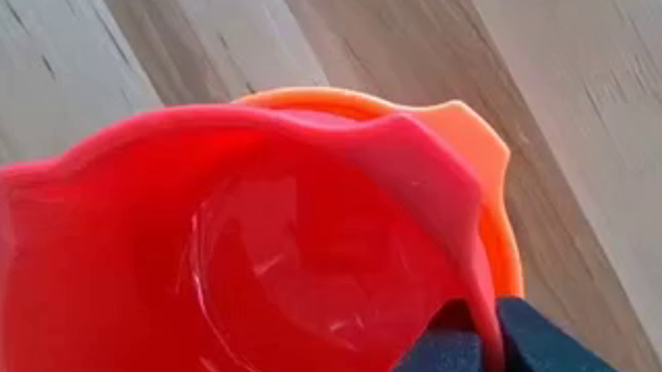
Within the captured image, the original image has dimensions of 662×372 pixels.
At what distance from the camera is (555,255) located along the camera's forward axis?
0.179 m

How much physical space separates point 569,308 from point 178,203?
11.1 centimetres

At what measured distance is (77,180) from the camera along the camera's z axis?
0.112 m

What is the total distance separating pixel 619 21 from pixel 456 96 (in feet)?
0.156

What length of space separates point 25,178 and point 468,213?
0.217 feet

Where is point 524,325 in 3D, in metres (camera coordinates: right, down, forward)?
(0.027, 0.019, 0.089)

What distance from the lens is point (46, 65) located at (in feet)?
0.662

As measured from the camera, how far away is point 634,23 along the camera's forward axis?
0.556 feet

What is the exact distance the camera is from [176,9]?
0.633 feet

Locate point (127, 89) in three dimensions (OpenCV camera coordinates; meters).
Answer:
(-0.056, -0.027, 0.198)

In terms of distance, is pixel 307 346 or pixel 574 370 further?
pixel 307 346

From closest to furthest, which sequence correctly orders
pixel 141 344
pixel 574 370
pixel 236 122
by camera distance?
pixel 574 370 → pixel 236 122 → pixel 141 344

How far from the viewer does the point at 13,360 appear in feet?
0.369

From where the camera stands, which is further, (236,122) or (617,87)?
(617,87)

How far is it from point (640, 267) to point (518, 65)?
0.065 metres

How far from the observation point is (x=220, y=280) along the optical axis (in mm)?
138

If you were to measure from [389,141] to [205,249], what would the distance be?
0.200 ft

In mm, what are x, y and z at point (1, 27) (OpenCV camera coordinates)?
(-91, -44, 203)

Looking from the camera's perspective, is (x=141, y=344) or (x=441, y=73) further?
(x=441, y=73)

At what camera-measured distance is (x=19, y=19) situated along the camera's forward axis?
0.202 m

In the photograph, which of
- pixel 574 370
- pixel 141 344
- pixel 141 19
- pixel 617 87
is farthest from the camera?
pixel 141 19

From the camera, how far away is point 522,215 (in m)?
0.180

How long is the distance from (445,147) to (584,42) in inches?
4.14
